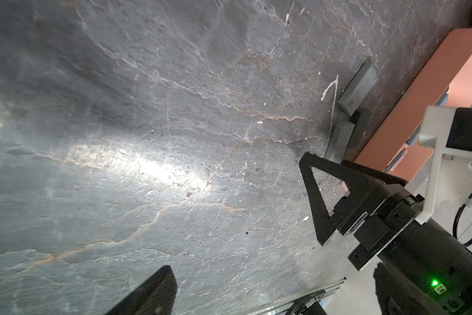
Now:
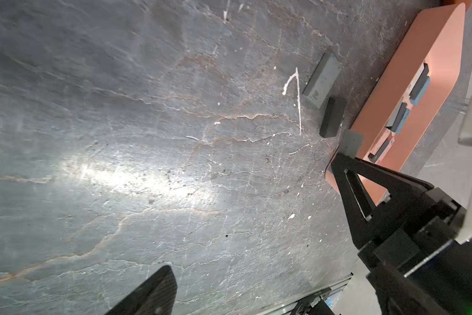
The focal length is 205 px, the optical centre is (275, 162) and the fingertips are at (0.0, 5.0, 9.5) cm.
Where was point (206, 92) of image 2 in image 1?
[256, 91]
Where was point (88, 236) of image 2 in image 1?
[127, 223]
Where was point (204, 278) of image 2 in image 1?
[219, 272]
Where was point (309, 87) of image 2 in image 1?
[346, 95]
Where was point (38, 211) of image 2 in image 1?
[89, 196]
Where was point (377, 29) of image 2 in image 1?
[412, 44]
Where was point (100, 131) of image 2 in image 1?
[158, 121]
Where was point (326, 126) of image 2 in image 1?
[351, 133]
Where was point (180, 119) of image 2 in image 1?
[229, 115]
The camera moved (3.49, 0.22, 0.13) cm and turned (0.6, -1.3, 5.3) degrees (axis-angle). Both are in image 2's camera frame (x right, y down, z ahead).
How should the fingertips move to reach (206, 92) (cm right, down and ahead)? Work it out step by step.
Match in image 1: (256, 91)
Lens distortion: small
With the camera's turn undone = (256, 91) rotated by (-0.6, 1.3, -5.3) degrees = (254, 95)
Shift in x = 254 - 206 = 48 px
Pixels from centre = 254 - 275 = -21 px
Depth = (focal length * move right - pixels from centre * move ahead) / shift = (205 * 3.49 - (-21) * 0.13) / 48 = (715.45 - (-2.73)) / 48 = 718.18 / 48 = 15.0 cm
Right of the camera ~ -5.1 cm
Down from the camera ~ -4.8 cm
Offset = (right, down, depth) - fingertips = (-5.1, -4.8, 15.0) - (0.0, 5.0, 9.5) = (-5.1, -9.8, 5.5) cm
Would the fingertips close on that exact spot? no
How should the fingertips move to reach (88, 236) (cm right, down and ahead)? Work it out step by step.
Match in image 1: (127, 223)
Lens distortion: small
With the camera's turn undone = (127, 223) rotated by (-0.6, 1.3, -5.3) degrees = (140, 237)
Shift in x = 140 - 88 = 52 px
Pixels from centre = 140 - 275 = -135 px
Depth = (focal length * move right - pixels from centre * move ahead) / shift = (205 * 3.49 - (-135) * 0.13) / 52 = (715.45 - (-17.55)) / 52 = 733 / 52 = 14.1 cm
Right of the camera ~ -12.9 cm
Down from the camera ~ 4.8 cm
Offset = (right, down, depth) - fingertips = (-12.9, 4.8, 14.1) - (0.0, 5.0, 9.5) = (-12.9, -0.2, 4.6) cm
Would the fingertips close on that exact spot? no
